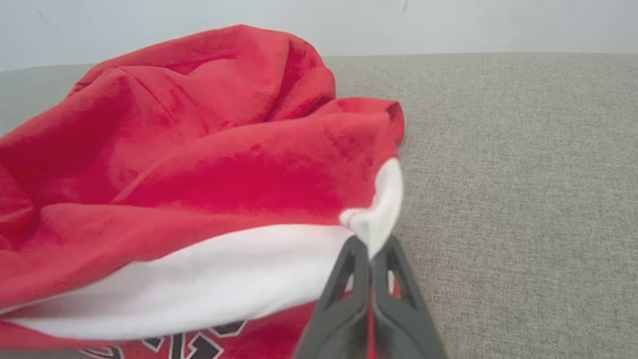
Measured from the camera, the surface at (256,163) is 16 centimetres away.
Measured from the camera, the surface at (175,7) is 63 centimetres away.
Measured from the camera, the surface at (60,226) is 17 centimetres away.
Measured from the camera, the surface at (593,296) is 14 centimetres away.
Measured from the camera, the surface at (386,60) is 38 centimetres away.
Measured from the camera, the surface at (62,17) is 72 centimetres away.
